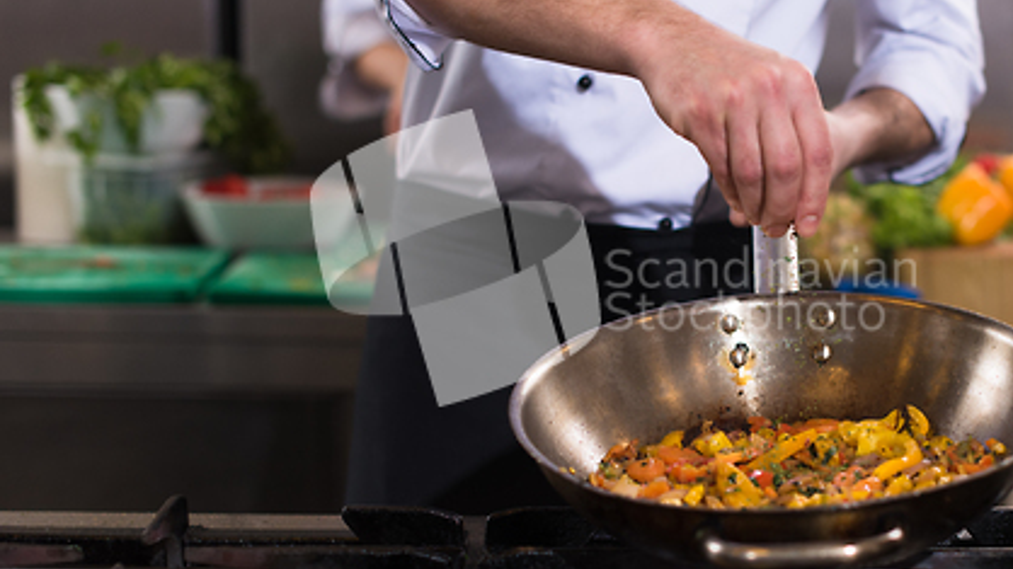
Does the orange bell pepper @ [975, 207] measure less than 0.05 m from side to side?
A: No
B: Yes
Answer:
A: No
